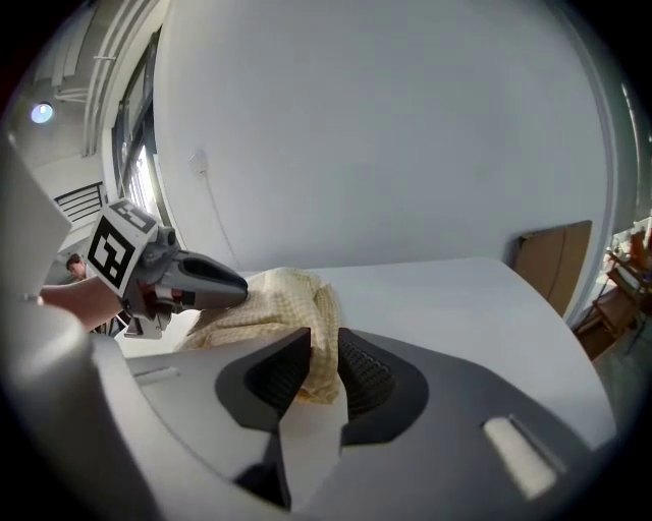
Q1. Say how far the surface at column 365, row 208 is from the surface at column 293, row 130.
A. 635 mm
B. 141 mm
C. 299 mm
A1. C

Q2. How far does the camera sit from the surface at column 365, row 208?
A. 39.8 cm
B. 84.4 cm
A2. A

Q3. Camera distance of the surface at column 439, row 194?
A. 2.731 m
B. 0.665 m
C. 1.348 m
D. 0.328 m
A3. D

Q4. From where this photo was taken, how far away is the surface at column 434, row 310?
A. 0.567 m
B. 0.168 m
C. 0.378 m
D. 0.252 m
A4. B

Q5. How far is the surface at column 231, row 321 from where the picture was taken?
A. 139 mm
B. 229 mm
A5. A

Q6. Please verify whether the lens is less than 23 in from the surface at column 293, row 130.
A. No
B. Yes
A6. B

